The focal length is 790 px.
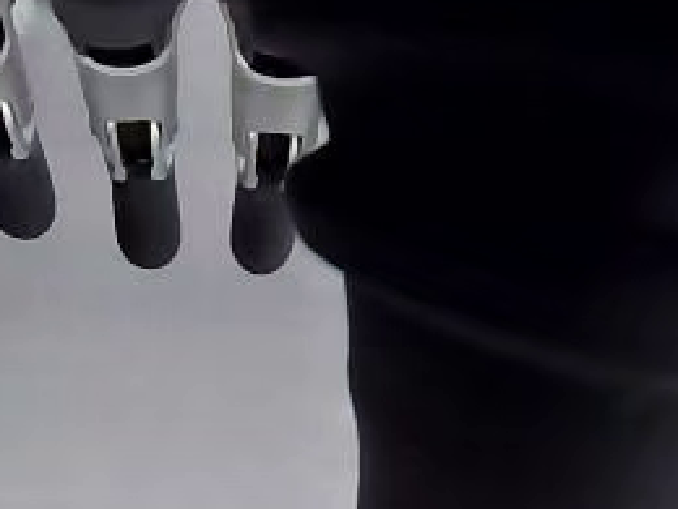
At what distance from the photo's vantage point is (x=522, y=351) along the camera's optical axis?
0.05m

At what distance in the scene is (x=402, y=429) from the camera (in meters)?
0.06

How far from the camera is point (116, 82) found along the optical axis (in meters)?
0.16

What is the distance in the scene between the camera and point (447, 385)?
2.12 inches

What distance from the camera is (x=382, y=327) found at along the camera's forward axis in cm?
5.6

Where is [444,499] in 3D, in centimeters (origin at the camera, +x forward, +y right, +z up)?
(5.8, 0.8, -1.9)

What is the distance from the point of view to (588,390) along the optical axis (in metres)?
0.05

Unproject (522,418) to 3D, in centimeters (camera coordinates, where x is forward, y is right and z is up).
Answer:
(5.2, 1.2, -1.1)

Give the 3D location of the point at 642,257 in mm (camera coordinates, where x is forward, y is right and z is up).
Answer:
(46, 17, 0)

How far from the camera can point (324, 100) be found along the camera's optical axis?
58 mm

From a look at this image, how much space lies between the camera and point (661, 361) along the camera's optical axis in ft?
0.15

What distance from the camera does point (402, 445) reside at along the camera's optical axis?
0.193ft
